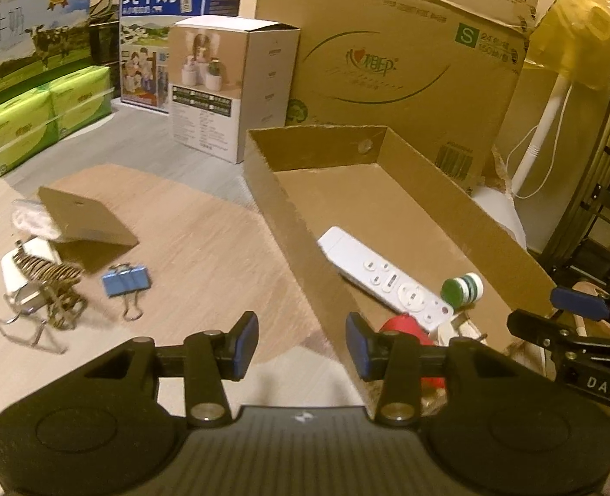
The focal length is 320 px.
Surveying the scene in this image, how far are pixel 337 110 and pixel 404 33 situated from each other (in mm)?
157

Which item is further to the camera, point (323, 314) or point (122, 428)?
point (323, 314)

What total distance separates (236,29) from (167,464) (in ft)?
1.28

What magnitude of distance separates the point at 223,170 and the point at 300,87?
183 millimetres

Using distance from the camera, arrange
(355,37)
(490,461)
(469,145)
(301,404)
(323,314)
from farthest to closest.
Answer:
(469,145)
(355,37)
(323,314)
(301,404)
(490,461)

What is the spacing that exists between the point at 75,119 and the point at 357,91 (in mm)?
466

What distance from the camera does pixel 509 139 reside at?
2.704 feet

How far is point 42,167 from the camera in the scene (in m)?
0.35

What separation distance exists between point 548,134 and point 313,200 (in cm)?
77.8

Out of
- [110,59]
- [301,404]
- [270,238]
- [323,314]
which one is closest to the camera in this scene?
[301,404]

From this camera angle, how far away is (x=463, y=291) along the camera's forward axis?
0.909 feet

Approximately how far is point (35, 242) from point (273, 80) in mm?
353

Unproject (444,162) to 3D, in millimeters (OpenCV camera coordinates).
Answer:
(209, -126, 442)

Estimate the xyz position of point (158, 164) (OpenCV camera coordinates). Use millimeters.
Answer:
(-195, -110, 392)

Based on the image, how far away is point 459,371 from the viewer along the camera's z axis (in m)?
0.07

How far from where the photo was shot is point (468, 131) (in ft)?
1.30

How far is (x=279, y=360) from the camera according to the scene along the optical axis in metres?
0.23

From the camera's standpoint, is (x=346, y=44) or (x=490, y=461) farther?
(x=346, y=44)

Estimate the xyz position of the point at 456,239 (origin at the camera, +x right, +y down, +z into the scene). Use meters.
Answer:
(0.185, -0.009, 0.366)

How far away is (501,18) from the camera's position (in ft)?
0.92

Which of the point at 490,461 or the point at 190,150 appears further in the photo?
the point at 190,150

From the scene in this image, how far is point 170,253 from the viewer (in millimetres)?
289

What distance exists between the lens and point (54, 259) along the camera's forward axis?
8.90 inches
